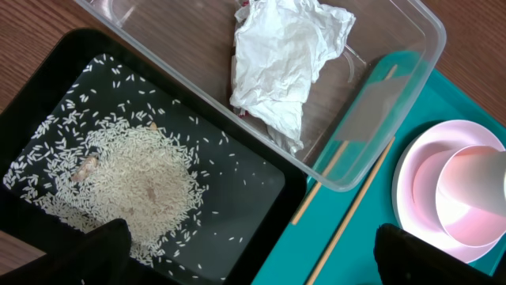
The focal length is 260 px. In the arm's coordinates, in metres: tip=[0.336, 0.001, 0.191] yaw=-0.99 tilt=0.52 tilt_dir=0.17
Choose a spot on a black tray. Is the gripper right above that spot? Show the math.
Black tray: at (34, 226)
Where the gripper would land: (215, 175)
Offset right in the picture ≈ -0.171 m
Offset up in the picture ≈ -0.045 m
Picture right, in the arm's axes = (cos(yaw), sin(yaw)) = (cos(-0.99), sin(-0.99)) = (0.549, -0.836)
Picture up, in the arm's axes = (-sin(yaw), cos(yaw)) = (0.836, 0.549)
Move = offset right · picture right + offset up · picture up = -0.171 · (0.549, -0.836) + (-0.045) · (0.836, 0.549) = (-0.131, 0.118) m
New position = tip + move = (0.336, 0.001) + (-0.131, 0.118) = (0.205, 0.119) m
Length of the move = √((-0.131)² + 0.118²) = 0.176 m
Lined up (within 0.02 m)? 0.176 ≥ 0.02, so no
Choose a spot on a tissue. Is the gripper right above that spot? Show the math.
Tissue: at (292, 32)
Where the gripper would land: (215, 175)
Offset right in the picture ≈ 0.071 m
Offset up in the picture ≈ 0.146 m
Picture right, in the arm's axes = (cos(yaw), sin(yaw)) = (cos(-0.99), sin(-0.99)) = (0.549, -0.836)
Picture up, in the arm's axes = (-sin(yaw), cos(yaw)) = (0.836, 0.549)
Move = offset right · picture right + offset up · picture up = 0.071 · (0.549, -0.836) + 0.146 · (0.836, 0.549) = (0.161, 0.021) m
New position = tip + move = (0.336, 0.001) + (0.161, 0.021) = (0.497, 0.022) m
Length of the move = √(0.161² + 0.021²) = 0.162 m
Lined up (within 0.02 m)? 0.162 ≥ 0.02, so no
